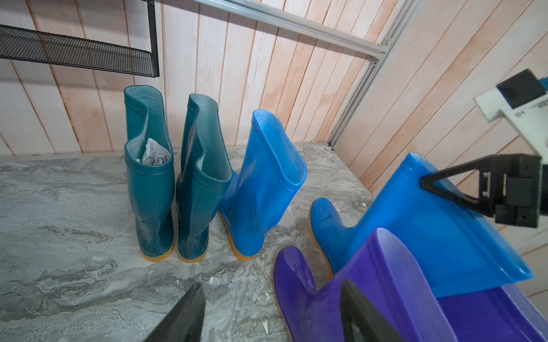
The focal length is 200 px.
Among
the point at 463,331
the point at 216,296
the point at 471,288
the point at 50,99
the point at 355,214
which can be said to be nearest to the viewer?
the point at 471,288

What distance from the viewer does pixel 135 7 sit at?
400mm

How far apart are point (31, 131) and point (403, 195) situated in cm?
74.7

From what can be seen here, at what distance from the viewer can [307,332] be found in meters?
0.312

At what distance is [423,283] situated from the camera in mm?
215

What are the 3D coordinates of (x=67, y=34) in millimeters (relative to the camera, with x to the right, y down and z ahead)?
(-381, -237, 375)

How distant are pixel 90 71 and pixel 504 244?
73.5 cm

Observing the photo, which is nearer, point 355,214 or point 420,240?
point 420,240

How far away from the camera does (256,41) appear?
0.548 meters

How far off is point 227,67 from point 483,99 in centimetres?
52.1

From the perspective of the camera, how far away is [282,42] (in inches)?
23.00

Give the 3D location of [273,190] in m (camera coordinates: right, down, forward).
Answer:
(-0.001, 0.027, 0.294)

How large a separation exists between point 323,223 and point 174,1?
1.844 ft

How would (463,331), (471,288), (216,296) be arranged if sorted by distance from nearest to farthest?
(471,288) → (463,331) → (216,296)

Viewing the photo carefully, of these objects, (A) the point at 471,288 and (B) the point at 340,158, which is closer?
(A) the point at 471,288

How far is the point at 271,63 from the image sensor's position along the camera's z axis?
0.609 meters

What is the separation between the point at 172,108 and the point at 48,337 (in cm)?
47.0

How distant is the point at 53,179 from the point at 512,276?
2.544 ft

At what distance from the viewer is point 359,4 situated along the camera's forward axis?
606 millimetres

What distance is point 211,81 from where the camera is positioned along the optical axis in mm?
559

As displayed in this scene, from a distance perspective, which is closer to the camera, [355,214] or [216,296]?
[216,296]

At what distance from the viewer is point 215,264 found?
42.0cm

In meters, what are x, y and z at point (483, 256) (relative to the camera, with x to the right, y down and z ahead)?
(0.247, 0.094, 0.238)
